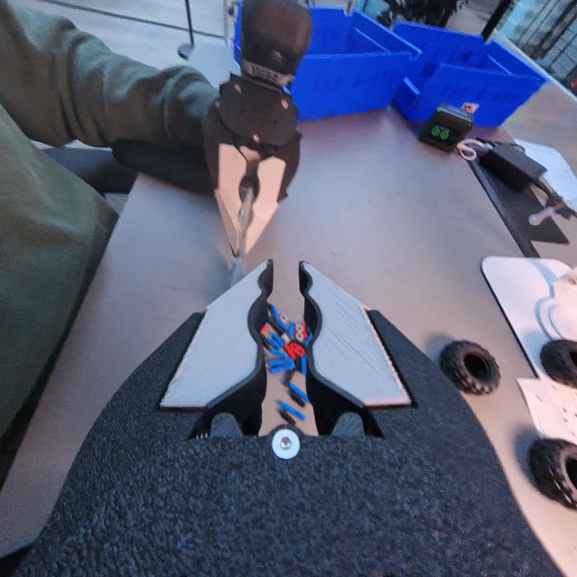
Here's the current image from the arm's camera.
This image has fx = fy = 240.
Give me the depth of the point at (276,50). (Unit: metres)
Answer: 0.160 m.
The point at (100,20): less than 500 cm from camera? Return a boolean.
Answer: True
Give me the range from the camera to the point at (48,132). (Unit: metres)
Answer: 0.319 m.
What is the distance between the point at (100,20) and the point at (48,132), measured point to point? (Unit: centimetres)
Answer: 292.7 cm.
